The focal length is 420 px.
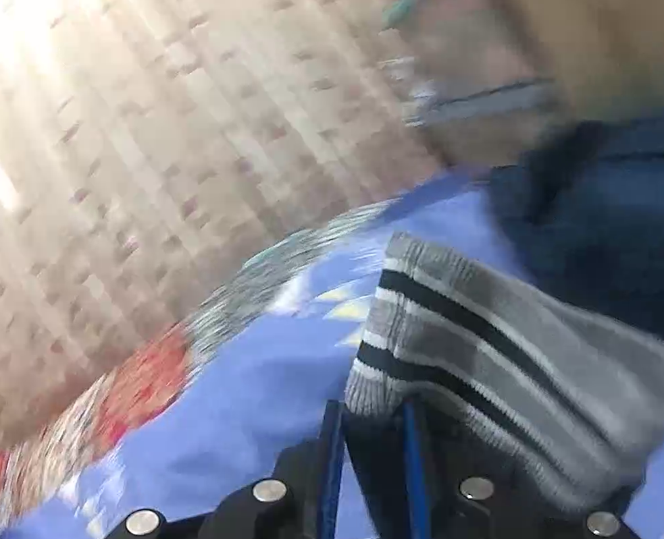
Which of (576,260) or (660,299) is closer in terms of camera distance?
(660,299)

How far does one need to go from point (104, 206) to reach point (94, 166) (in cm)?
13.2

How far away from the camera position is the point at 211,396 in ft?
1.889

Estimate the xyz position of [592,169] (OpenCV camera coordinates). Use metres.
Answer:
(0.207, -0.086, 0.281)

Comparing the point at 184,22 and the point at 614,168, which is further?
the point at 184,22

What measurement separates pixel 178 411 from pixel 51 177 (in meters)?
0.981

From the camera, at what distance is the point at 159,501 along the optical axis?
515 millimetres

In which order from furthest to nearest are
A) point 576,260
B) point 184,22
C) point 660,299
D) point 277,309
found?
1. point 184,22
2. point 277,309
3. point 576,260
4. point 660,299

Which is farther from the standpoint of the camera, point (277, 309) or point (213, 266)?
point (213, 266)

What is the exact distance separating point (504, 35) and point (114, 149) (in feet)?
3.603

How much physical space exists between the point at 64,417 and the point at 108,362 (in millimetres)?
537

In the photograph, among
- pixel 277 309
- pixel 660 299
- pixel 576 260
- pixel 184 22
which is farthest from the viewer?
pixel 184 22

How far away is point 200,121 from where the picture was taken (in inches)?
45.57

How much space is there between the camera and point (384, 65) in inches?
48.11

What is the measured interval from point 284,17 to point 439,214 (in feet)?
3.266

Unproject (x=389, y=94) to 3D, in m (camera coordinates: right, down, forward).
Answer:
(0.174, -0.571, 1.248)

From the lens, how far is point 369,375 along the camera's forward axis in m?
0.118

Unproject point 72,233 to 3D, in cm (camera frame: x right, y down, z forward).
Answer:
(-83.1, -13.1, 113.4)

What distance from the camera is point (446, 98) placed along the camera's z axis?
1.113m

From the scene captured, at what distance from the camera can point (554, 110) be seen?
0.662 m

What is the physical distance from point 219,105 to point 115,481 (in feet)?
3.390

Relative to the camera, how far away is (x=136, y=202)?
45.96 inches

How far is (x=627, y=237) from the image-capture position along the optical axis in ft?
0.799
